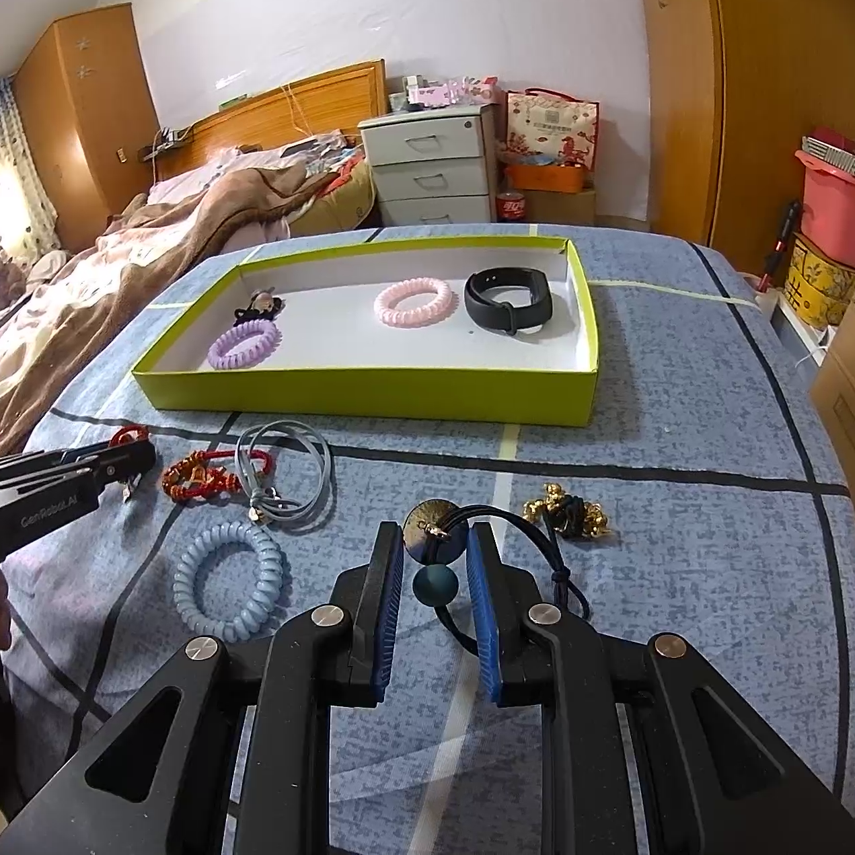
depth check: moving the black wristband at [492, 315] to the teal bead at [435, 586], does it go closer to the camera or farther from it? closer
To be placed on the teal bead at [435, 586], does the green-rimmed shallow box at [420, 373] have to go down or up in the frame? down
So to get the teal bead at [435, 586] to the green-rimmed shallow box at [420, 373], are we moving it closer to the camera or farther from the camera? farther
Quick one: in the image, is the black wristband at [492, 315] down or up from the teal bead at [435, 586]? up
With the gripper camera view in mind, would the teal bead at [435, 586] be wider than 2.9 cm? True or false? False
